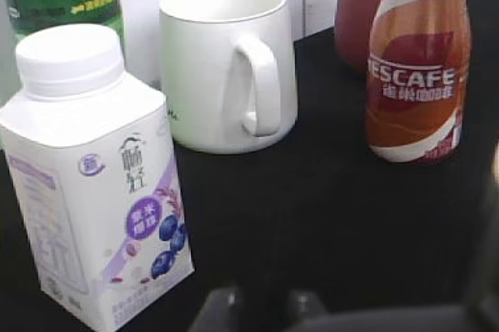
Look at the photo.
Prompt: The arm must reach the reddish-brown mug at (367, 1), starting from the white mug at (224, 62); which direction across the image is that, left or right?
Response: right

Prompt: Would the Nescafe bottle at (419, 41) survive a crop that discards the right half of the image?
Response: no

Prompt: Which direction, right or left, must x grow across the image so that the white mug at (224, 62) gets a larger x than the Nescafe bottle at (419, 41)?
Response: left

